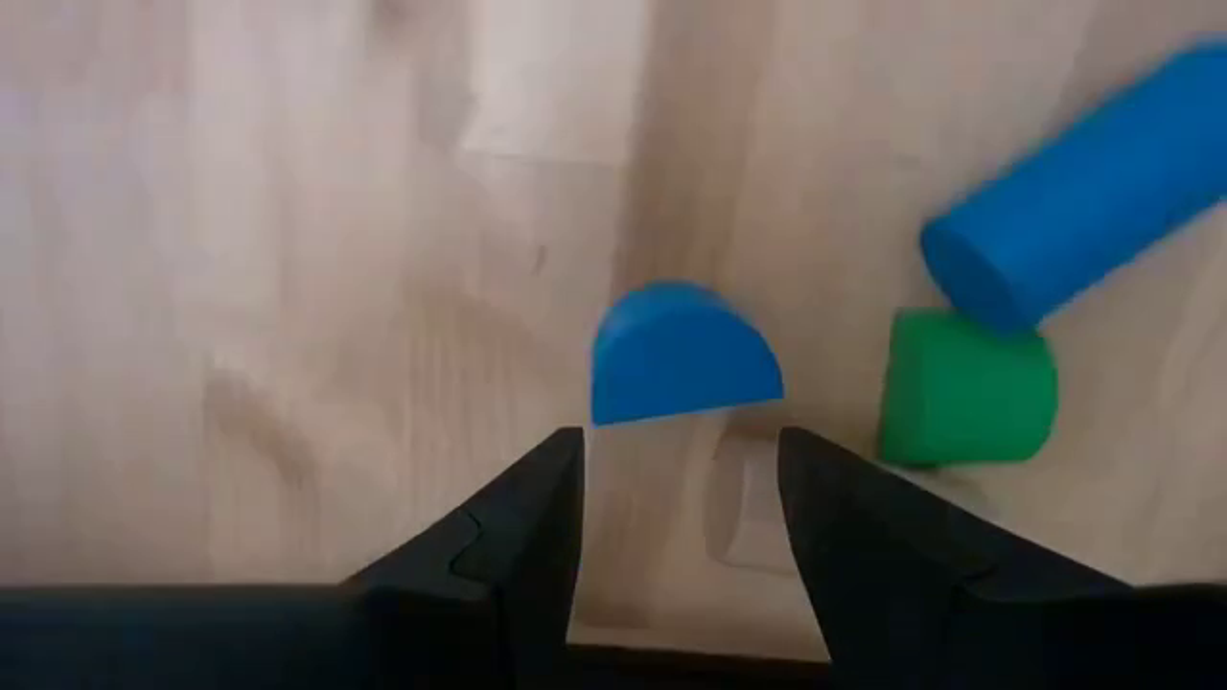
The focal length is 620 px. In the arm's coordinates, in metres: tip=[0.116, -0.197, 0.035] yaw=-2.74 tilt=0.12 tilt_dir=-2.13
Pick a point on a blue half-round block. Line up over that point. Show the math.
Blue half-round block: at (683, 361)
Where the gripper would land: (661, 423)
Error right in the image ≈ 0.004 m
Error up in the image ≈ 0.012 m
Image right, in the arm's axes = (cos(yaw), sin(yaw)) = (cos(-2.74), sin(-2.74)) = (-0.920, -0.391)
Image up, in the arm's axes = (-sin(yaw), cos(yaw)) = (0.391, -0.920)
Move = error right · image right + error up · image up = 0.004 · (-0.920, -0.391) + 0.012 · (0.391, -0.920) = (0.001, -0.013) m
Target = tip + move = (0.116, -0.197) + (0.001, -0.013) = (0.117, -0.210) m
Length of the move = √(0.001² + (-0.013)²) = 0.013 m
Lined up to begin with (within 0.02 m)? 0.013 < 0.02, so yes
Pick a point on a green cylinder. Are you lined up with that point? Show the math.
Green cylinder: at (969, 395)
Where the gripper would land: (661, 423)
Error right in the image ≈ 0.070 m
Error up in the image ≈ 0.001 m
Image right, in the arm's axes = (cos(yaw), sin(yaw)) = (cos(-2.74), sin(-2.74)) = (-0.920, -0.391)
Image up, in the arm's axes = (-sin(yaw), cos(yaw)) = (0.391, -0.920)
Move = error right · image right + error up · image up = 0.070 · (-0.920, -0.391) + 0.001 · (0.391, -0.920) = (-0.064, -0.028) m
Target = tip + move = (0.116, -0.197) + (-0.064, -0.028) = (0.052, -0.225) m
Length of the move = √((-0.064)² + (-0.028)²) = 0.070 m
Lined up (within 0.02 m)? 0.070 ≥ 0.02, so no
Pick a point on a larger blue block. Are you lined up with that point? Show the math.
Larger blue block: at (1126, 175)
Where the gripper would land: (661, 423)
Error right in the image ≈ 0.088 m
Error up in the image ≈ 0.048 m
Image right, in the arm's axes = (cos(yaw), sin(yaw)) = (cos(-2.74), sin(-2.74)) = (-0.920, -0.391)
Image up, in the arm's axes = (-sin(yaw), cos(yaw)) = (0.391, -0.920)
Move = error right · image right + error up · image up = 0.088 · (-0.920, -0.391) + 0.048 · (0.391, -0.920) = (-0.062, -0.079) m
Target = tip + move = (0.116, -0.197) + (-0.062, -0.079) = (0.054, -0.276) m
Length of the move = √((-0.062)² + (-0.079)²) = 0.100 m
Lined up (within 0.02 m)? 0.100 ≥ 0.02, so no
